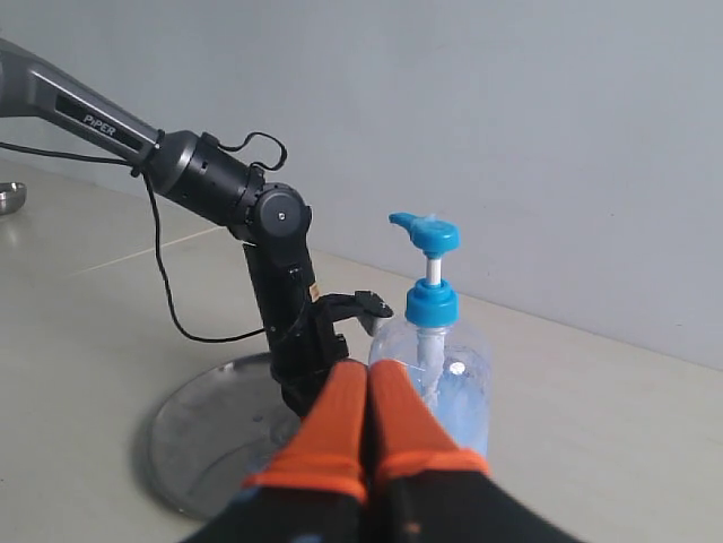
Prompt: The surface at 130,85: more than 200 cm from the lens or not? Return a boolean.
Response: false

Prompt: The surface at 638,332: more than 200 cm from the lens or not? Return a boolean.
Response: false

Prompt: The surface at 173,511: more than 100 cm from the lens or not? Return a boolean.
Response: false

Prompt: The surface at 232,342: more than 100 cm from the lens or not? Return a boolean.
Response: false

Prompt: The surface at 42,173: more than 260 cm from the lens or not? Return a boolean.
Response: false

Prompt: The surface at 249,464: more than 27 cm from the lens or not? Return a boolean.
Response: true

